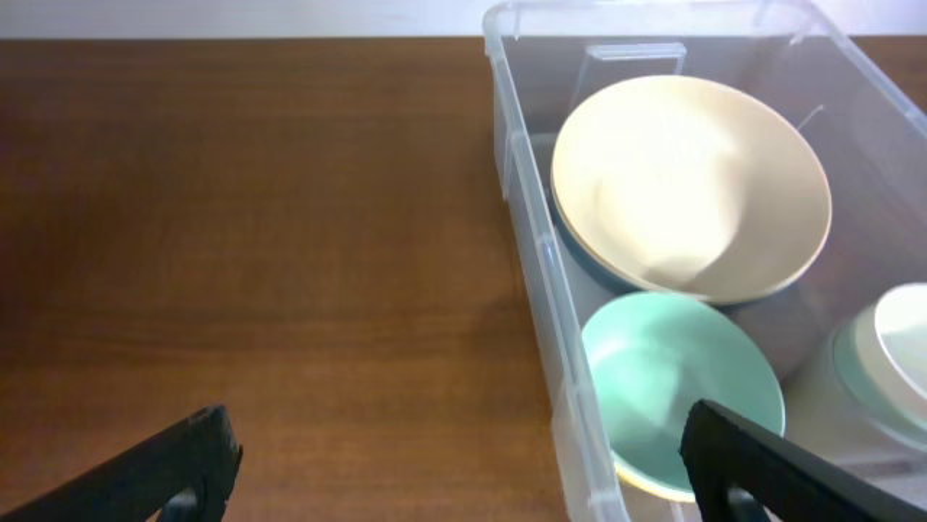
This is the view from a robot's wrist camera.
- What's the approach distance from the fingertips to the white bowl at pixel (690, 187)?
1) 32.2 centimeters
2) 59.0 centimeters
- 1)
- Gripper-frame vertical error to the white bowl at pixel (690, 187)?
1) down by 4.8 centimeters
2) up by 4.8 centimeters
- 1)
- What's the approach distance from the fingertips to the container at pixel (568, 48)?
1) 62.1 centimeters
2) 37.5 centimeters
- 2)
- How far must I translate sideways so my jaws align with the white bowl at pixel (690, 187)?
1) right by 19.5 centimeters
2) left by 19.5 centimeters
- 1)
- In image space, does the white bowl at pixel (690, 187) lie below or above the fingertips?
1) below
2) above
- 2)
